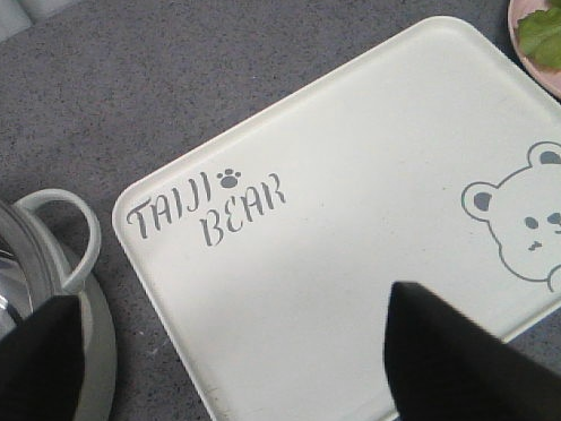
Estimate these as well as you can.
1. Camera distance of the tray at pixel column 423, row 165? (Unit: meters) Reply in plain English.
Maybe 0.478 m.
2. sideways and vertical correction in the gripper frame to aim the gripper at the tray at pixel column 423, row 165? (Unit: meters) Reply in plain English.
Move the gripper 0.169 m right and 0.090 m down.
